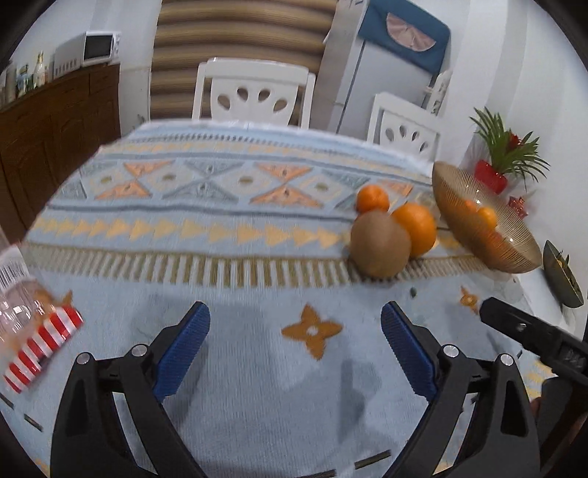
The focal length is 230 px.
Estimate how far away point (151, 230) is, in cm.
18.2
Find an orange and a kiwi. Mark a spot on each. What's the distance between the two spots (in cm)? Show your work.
Orange: at (413, 216), depth ≈ 20.7 cm
Kiwi: at (380, 243), depth ≈ 17.5 cm
Offset across the image ≈ 5.7 cm
Depth offset = 20.7 - 17.5 = 3.2 cm
Distance = sqrt(offset across the image^2 + depth offset^2) = sqrt(5.7^2 + 3.2^2) = 6.5 cm
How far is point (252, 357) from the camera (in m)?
0.131
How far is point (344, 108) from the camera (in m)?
1.041
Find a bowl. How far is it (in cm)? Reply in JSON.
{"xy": [470, 229], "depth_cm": 23.2}
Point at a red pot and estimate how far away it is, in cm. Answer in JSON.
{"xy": [484, 173], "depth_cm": 59.2}
